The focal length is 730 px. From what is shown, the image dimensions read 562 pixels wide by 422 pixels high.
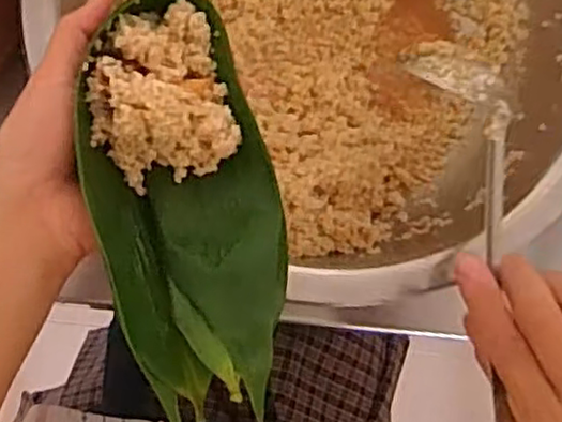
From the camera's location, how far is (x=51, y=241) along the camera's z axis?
295 millimetres

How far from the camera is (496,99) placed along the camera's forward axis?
0.377 metres

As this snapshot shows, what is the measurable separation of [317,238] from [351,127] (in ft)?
0.260

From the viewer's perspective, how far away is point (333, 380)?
558 millimetres

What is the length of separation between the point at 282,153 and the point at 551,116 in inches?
5.94

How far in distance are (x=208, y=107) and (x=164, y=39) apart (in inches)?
1.48

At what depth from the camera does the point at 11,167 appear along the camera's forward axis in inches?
11.45

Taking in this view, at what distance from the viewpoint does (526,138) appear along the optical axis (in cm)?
45.2

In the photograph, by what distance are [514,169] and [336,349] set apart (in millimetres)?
195

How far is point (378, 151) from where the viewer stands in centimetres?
47.6

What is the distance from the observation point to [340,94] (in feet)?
1.536

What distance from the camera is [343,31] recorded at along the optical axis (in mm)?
502

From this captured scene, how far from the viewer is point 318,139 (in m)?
0.448

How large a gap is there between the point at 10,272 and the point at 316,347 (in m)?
0.309

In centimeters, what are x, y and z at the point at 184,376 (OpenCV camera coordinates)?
(-3.8, 6.6, 28.6)

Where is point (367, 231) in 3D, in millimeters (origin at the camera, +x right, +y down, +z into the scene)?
(49, 13, 443)

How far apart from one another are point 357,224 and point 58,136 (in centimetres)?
19.7

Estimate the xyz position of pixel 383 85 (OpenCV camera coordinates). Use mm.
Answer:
(64, -80, 505)
